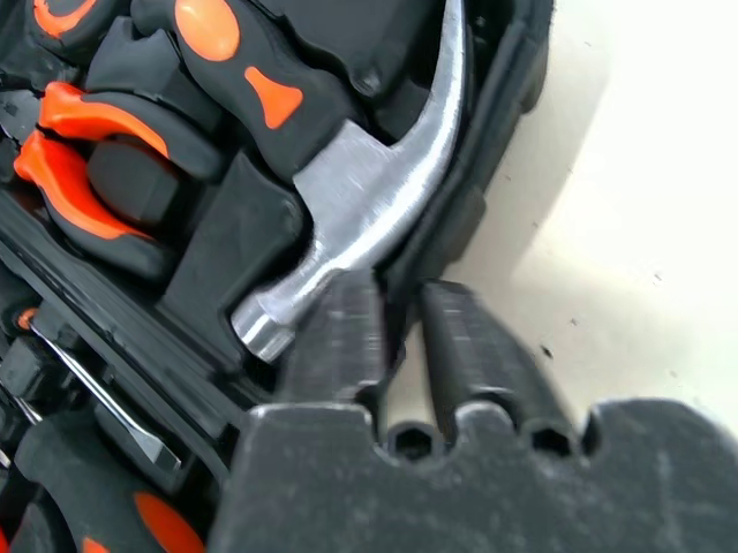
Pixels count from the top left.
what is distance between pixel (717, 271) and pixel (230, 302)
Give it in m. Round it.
I get 0.12 m.
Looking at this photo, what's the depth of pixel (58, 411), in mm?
Around 156 mm.
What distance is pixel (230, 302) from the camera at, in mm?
About 130 mm from the camera.
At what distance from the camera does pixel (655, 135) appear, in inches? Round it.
It's about 4 in away.
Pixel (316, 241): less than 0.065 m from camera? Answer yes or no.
no
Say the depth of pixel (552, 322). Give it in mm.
Approximately 116 mm.
